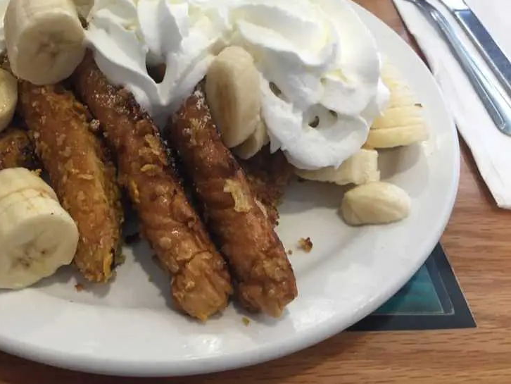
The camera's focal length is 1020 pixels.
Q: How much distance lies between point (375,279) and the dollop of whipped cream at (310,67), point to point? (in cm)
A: Point (375,279) and the dollop of whipped cream at (310,67) are 10.1 cm apart.
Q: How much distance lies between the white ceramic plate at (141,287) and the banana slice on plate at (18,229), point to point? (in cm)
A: The white ceramic plate at (141,287) and the banana slice on plate at (18,229) are 6.1 cm apart.
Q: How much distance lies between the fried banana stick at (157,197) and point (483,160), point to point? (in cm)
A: The fried banana stick at (157,197) and point (483,160) are 18.4 cm apart.
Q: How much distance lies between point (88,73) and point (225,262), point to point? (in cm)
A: Point (88,73) and point (225,262) are 11.0 cm apart.
